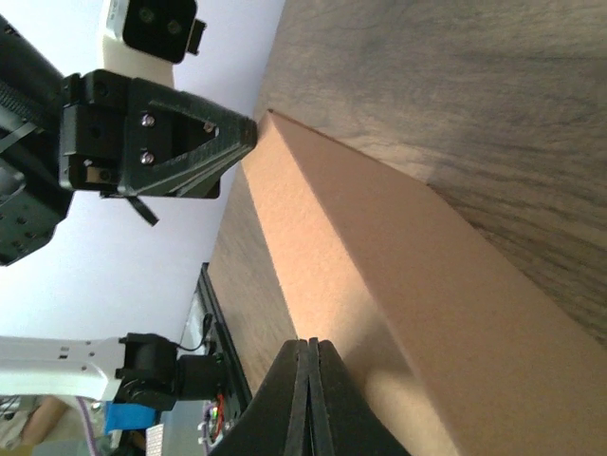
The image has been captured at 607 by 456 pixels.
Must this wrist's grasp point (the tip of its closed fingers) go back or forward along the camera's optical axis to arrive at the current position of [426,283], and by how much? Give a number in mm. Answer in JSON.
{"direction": "forward", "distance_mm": 19}

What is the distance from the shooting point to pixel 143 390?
1.511ft

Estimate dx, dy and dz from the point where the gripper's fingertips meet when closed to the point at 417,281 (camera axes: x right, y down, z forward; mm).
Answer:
(34, -18, 17)

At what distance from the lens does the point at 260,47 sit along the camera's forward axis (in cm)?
70.1

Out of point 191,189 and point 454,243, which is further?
point 191,189

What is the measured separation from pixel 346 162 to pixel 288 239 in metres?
0.073

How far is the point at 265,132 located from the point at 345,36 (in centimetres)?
28.5

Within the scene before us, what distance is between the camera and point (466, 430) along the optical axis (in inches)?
2.67

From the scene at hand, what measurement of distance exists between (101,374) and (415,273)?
459 millimetres

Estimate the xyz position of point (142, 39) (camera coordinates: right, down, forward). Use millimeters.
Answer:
(-94, -111, 217)

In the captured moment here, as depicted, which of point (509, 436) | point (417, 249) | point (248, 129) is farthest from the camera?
point (248, 129)

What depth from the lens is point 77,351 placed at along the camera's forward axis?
0.448 meters

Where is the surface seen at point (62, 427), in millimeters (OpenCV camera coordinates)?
(-746, 622, 1141)

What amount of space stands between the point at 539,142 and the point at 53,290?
0.810 m

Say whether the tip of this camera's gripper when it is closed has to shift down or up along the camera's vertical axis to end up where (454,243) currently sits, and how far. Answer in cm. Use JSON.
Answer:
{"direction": "up", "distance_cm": 2.7}

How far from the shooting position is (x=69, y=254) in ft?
2.287

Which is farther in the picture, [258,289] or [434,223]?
[258,289]

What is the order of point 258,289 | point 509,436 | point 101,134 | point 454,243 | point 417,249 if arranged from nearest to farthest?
point 509,436 < point 417,249 < point 454,243 < point 101,134 < point 258,289

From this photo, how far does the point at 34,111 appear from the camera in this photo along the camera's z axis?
9.80 inches

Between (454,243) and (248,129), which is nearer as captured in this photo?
(454,243)

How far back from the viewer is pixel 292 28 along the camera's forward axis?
1.878 feet

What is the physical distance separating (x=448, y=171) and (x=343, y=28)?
26.0 cm

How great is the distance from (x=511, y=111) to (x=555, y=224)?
0.074m

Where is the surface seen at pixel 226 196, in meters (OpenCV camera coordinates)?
(-0.156, -0.066, 0.767)

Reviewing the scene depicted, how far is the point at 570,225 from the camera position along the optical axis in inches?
6.95

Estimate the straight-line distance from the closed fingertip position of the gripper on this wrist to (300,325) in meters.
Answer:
0.020

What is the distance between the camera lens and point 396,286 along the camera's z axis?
0.102m
